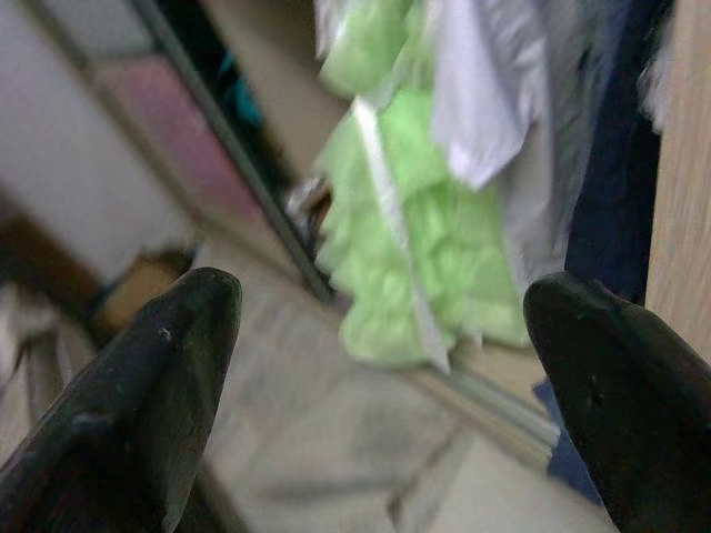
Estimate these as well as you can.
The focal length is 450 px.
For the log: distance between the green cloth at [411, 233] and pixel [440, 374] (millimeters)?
Roughly 370 millimeters in a straight line.

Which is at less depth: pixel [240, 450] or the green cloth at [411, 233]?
Pretty sure it's the green cloth at [411, 233].

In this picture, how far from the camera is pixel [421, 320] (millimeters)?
The depth is 784 millimeters.

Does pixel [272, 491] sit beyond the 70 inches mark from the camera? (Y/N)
N

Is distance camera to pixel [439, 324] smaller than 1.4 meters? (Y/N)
Y

